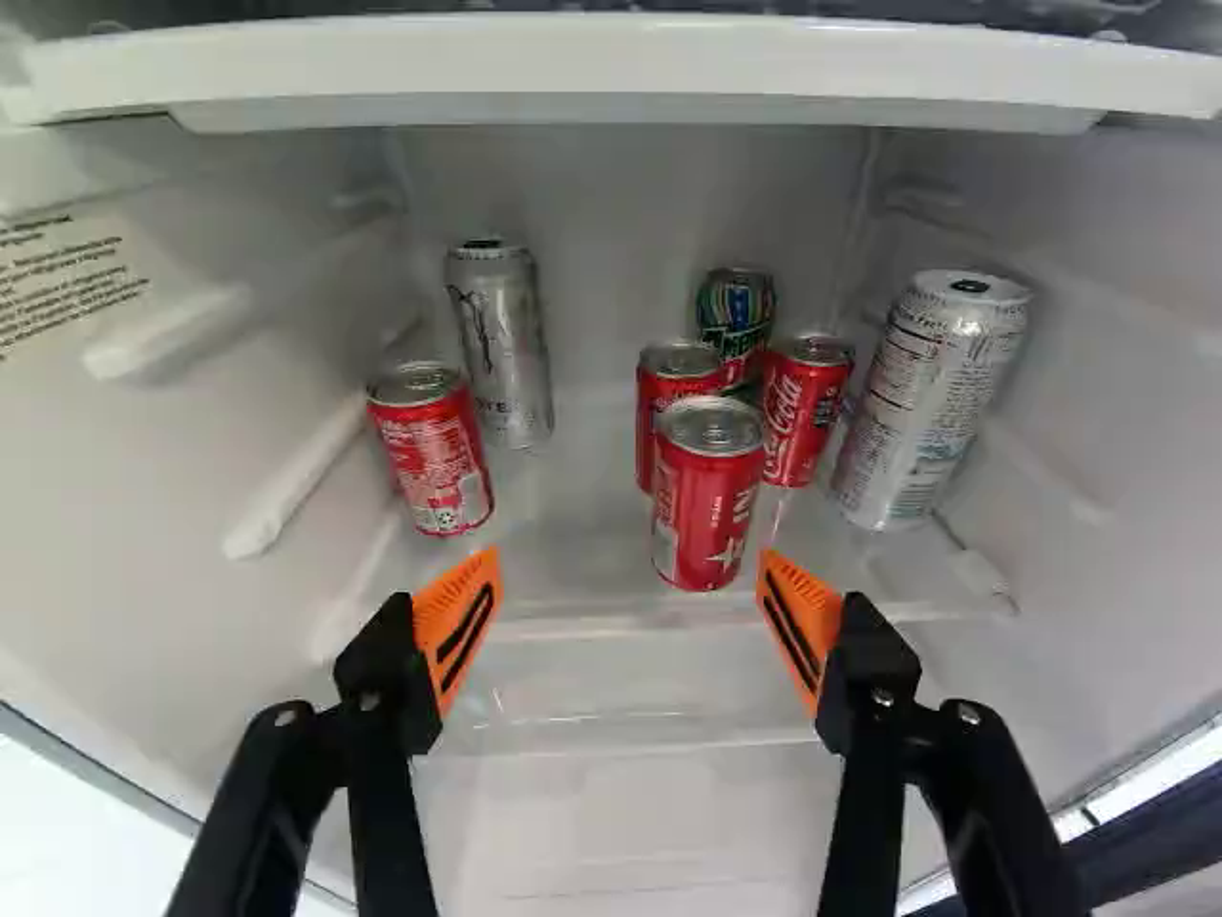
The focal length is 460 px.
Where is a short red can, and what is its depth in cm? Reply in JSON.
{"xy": [808, 373], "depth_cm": 29.5}
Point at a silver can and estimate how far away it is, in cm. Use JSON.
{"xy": [489, 276], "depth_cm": 29.7}
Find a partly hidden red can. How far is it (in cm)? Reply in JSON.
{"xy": [422, 409], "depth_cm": 25.0}
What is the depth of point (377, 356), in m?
0.314
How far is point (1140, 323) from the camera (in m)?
0.190
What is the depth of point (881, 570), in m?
0.324
